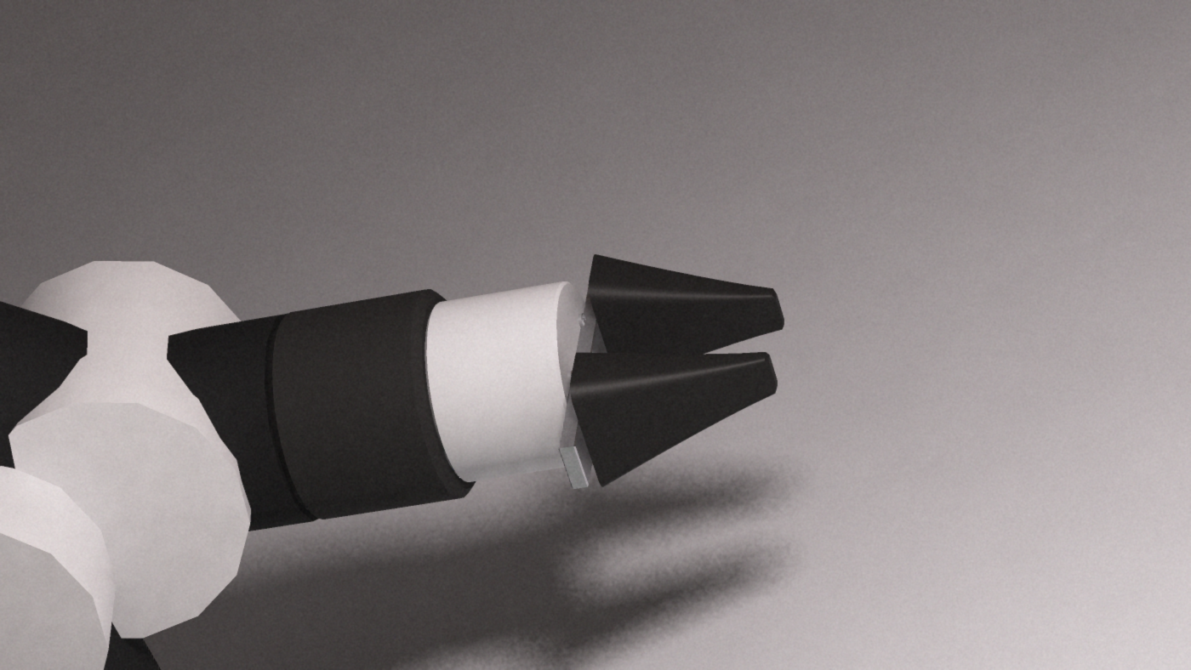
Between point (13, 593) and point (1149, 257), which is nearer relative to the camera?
point (13, 593)

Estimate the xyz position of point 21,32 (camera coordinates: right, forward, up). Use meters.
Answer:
(-0.334, 2.253, 0.176)

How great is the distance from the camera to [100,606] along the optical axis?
1.319 meters

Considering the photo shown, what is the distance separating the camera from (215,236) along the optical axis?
1.902 meters

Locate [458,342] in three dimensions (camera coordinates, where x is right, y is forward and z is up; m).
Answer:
(-0.047, 1.332, -0.002)

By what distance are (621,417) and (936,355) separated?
0.251 meters

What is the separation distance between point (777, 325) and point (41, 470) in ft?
0.852

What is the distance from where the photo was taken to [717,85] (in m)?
1.814

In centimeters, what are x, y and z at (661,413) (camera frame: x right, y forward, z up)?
(2.2, 131.4, -2.7)

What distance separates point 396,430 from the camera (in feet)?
4.359

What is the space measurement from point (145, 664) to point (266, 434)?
103 mm

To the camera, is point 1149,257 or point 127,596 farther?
point 1149,257

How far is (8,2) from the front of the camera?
7.563 feet

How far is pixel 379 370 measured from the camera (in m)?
1.330

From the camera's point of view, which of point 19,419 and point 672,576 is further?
point 672,576

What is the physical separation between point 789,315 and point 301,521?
1.009ft

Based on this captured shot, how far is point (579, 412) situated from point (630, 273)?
2.85 inches

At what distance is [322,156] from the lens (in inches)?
75.98

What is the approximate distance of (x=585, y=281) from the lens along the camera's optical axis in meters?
1.703

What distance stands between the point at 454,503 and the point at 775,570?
189mm

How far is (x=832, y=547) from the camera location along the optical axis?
144.2 centimetres
